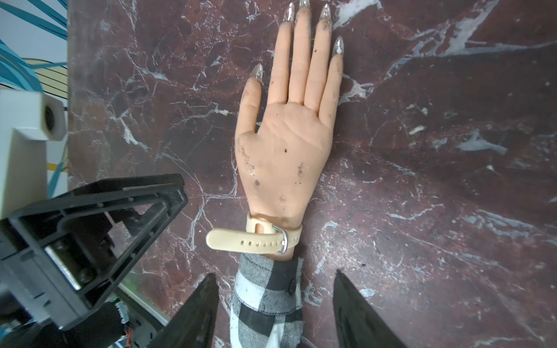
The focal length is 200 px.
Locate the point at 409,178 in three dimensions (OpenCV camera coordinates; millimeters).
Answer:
(111, 6, 159)

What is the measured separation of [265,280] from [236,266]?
3.72 inches

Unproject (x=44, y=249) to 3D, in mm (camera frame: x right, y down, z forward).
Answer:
(-119, 38, 102)

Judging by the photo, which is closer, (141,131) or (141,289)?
(141,131)

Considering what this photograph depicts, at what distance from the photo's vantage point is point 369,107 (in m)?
0.168

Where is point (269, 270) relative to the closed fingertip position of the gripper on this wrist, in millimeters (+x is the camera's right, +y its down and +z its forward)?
(-4, 26, 67)

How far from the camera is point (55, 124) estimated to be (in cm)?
15.1

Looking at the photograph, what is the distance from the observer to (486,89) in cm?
13.6

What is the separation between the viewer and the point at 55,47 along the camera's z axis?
42.1cm

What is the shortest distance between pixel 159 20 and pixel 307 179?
0.973 feet

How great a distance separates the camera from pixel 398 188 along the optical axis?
163mm

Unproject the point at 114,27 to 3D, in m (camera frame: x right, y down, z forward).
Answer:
(-0.260, -0.219, 0.319)

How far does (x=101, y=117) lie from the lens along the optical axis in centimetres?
35.5

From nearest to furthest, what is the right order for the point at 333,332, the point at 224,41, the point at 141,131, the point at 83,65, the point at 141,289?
1. the point at 333,332
2. the point at 224,41
3. the point at 141,131
4. the point at 141,289
5. the point at 83,65

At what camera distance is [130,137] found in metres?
0.321

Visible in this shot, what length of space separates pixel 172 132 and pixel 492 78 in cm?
32.7

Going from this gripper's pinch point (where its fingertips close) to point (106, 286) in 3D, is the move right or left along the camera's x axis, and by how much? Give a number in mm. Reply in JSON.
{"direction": "left", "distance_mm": 103}

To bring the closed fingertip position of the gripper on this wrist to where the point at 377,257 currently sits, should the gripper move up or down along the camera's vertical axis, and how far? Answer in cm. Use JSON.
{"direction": "down", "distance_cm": 2.1}

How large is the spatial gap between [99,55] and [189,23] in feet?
0.726

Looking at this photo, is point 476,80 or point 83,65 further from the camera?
point 83,65

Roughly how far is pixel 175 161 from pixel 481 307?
0.339 metres

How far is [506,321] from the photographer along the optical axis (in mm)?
140

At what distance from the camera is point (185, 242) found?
0.280 metres

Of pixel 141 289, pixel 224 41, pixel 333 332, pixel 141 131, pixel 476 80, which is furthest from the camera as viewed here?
pixel 141 289

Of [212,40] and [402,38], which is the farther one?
[212,40]

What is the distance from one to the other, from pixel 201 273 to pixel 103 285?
6.52 inches

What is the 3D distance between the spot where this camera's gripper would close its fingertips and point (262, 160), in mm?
94
